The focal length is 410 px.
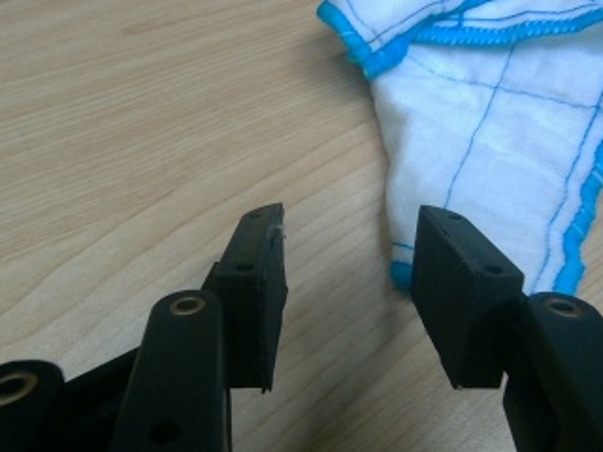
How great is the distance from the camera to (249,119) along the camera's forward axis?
154 mm

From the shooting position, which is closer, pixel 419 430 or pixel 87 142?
pixel 419 430

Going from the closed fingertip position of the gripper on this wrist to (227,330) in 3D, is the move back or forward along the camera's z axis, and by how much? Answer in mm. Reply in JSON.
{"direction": "back", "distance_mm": 40}

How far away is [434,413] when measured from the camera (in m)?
0.101

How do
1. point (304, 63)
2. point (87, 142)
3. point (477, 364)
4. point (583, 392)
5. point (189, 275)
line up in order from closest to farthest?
point (583, 392) < point (477, 364) < point (189, 275) < point (87, 142) < point (304, 63)

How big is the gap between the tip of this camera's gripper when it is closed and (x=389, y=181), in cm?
2.7

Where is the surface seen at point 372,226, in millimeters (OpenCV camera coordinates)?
(22, 0, 129)

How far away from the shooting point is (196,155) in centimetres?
14.5

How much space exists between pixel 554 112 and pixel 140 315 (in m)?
0.147

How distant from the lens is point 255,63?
0.171 meters

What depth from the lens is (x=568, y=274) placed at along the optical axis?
113mm

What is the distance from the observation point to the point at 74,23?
0.611 feet

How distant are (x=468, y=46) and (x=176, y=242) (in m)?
0.129

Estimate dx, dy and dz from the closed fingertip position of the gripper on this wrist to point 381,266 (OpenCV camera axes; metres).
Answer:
(0.011, 0.010, 0.011)

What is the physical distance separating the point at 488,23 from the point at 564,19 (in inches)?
0.98

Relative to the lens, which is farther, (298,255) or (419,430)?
(298,255)

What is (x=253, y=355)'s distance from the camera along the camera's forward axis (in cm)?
7.5

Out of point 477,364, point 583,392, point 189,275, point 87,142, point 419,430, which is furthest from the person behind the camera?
point 87,142

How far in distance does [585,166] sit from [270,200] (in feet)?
0.337

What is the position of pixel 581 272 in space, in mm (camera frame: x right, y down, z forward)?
(80, 13, 115)

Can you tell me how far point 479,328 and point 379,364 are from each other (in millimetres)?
42

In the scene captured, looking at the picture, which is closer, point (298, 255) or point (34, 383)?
point (34, 383)

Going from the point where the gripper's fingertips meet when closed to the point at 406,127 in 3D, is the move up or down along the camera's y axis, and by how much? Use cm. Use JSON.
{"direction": "up", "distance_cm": 3.4}

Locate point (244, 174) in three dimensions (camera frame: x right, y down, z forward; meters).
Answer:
(-0.020, -0.018, 0.141)

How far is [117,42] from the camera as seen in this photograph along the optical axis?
0.587 feet

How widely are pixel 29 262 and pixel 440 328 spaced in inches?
4.65

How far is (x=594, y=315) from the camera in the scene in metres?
0.064
